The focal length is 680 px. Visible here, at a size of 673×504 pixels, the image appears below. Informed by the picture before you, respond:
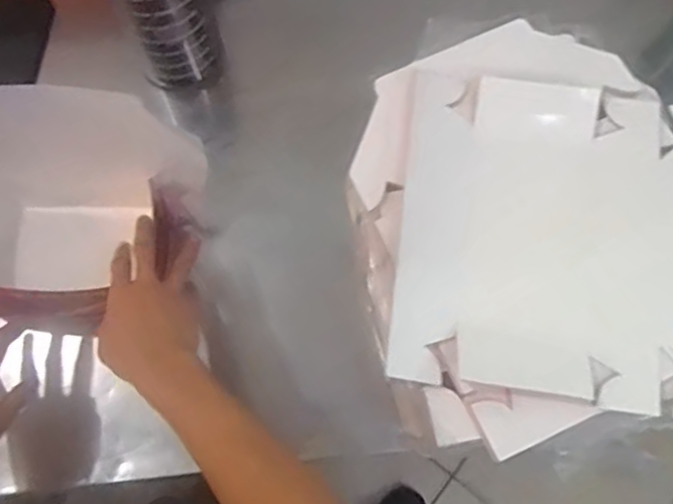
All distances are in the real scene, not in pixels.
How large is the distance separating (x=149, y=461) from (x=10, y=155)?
337 mm

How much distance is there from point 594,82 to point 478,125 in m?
0.12

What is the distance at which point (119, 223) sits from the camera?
0.72 metres

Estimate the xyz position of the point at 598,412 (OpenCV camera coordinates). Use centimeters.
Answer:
(21.5, 13.2, 57.2)

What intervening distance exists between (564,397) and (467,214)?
18.1 centimetres

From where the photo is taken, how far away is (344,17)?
0.92 meters

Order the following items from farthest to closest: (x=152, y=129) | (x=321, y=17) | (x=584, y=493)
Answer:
(x=584, y=493) → (x=321, y=17) → (x=152, y=129)

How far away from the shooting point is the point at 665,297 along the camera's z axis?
603mm

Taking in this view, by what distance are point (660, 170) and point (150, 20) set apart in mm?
503

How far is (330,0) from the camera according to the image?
89.6 centimetres

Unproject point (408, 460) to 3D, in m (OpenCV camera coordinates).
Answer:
(0.149, 0.434, 1.430)

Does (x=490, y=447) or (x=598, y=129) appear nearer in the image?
(x=490, y=447)

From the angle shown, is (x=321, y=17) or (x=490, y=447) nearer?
(x=490, y=447)

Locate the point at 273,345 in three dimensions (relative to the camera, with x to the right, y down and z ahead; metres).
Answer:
(-0.070, 0.104, 0.754)

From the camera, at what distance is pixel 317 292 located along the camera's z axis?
2.527ft

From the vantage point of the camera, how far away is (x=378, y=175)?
63.0 centimetres

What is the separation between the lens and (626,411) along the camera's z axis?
0.58m

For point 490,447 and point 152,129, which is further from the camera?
point 152,129

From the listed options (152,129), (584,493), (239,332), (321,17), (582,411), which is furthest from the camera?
(584,493)

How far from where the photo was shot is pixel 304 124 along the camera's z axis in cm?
102.9

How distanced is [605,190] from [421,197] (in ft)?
0.55

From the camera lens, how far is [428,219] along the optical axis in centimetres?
62.6

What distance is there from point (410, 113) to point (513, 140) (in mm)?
99
